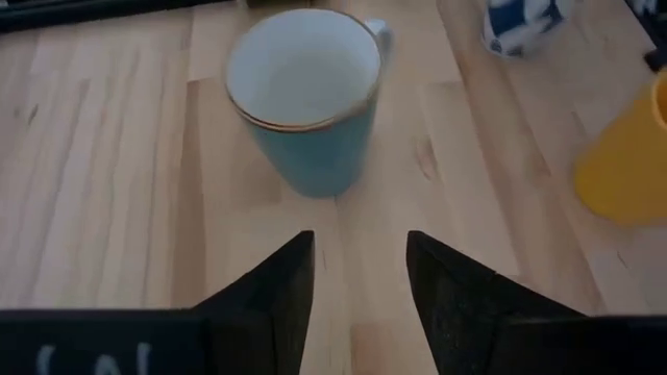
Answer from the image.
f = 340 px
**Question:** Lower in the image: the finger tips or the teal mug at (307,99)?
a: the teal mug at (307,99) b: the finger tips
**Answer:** b

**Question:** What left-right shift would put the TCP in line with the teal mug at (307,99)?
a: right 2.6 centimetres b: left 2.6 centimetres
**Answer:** b

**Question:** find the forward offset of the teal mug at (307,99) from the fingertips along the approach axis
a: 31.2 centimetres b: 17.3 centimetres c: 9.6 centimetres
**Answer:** c

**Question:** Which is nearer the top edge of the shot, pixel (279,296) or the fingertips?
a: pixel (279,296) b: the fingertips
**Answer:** b

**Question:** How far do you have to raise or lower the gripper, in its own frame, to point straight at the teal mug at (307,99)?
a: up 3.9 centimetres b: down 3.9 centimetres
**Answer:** a

